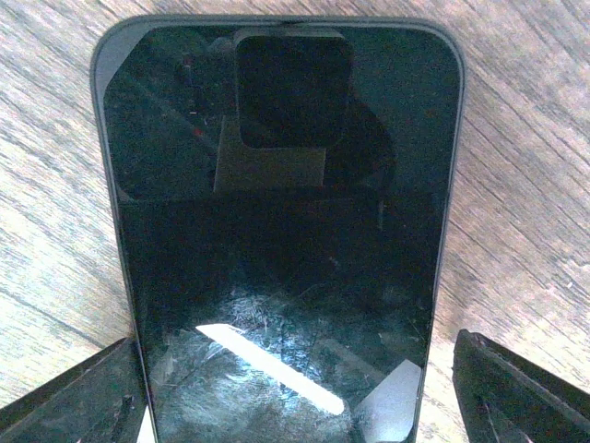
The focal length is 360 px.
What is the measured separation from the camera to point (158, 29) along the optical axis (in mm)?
67

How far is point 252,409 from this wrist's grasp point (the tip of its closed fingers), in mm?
19

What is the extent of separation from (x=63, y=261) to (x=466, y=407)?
104 millimetres

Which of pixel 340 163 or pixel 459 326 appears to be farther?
pixel 459 326

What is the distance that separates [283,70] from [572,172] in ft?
0.237

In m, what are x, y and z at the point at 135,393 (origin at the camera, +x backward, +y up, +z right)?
(-0.088, -0.041, -0.040)

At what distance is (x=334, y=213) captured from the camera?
0.263 ft

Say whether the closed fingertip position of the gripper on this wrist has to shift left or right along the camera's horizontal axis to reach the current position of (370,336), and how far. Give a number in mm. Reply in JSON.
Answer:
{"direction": "right", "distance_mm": 18}

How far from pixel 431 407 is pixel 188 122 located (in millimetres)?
106

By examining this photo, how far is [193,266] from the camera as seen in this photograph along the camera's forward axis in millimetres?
81

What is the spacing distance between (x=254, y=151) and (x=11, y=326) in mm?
78

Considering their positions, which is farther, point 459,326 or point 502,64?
point 459,326

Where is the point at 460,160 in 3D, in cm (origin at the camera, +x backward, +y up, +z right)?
(-8.3, 1.5, 3.7)

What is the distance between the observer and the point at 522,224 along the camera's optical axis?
8.9cm

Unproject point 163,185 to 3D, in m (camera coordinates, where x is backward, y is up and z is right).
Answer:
(-0.076, 0.008, -0.028)

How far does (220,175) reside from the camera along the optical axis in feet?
0.249

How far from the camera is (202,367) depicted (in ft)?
0.295

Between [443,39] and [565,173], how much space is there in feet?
0.147

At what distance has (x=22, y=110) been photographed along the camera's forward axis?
0.073m

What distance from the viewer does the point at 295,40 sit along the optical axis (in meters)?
0.069

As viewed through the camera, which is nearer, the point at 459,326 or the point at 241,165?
the point at 241,165

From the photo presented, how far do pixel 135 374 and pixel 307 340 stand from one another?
43 mm

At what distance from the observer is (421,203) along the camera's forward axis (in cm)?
8.2

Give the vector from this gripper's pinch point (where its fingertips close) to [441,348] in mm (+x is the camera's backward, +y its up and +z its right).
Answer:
(-7, 0, 40)

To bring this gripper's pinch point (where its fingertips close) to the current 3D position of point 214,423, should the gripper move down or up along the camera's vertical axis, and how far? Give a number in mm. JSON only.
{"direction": "down", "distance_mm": 18}
